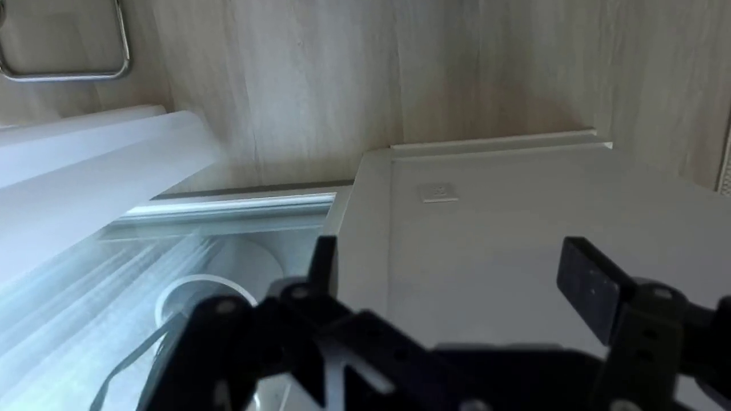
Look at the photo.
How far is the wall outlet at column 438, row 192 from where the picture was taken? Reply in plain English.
The depth is 84.1 cm.
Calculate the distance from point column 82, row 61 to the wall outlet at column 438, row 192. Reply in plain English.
Just about 111.8 cm.
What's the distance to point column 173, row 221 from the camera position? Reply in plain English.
Roughly 134.1 cm from the viewpoint.
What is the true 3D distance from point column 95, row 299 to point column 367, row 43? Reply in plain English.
It comes to 100.7 cm.
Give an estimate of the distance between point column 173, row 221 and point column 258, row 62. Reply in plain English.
I get 57.2 cm.
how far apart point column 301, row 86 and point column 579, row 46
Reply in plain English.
77.4 cm or so.
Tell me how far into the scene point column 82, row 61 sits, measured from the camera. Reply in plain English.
Looks like 122.2 cm.
